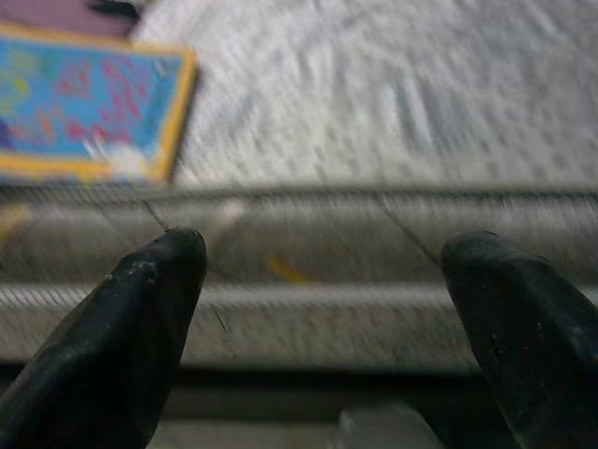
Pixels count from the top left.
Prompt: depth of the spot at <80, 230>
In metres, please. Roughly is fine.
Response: 0.25 metres

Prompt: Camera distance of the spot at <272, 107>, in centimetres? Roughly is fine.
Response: 30 centimetres

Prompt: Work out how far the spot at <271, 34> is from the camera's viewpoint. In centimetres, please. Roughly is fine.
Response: 39 centimetres

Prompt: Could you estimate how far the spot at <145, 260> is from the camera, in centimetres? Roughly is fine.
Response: 7 centimetres

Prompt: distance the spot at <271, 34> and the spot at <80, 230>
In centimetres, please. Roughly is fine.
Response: 27 centimetres

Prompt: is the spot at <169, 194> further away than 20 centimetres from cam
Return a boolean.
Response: True

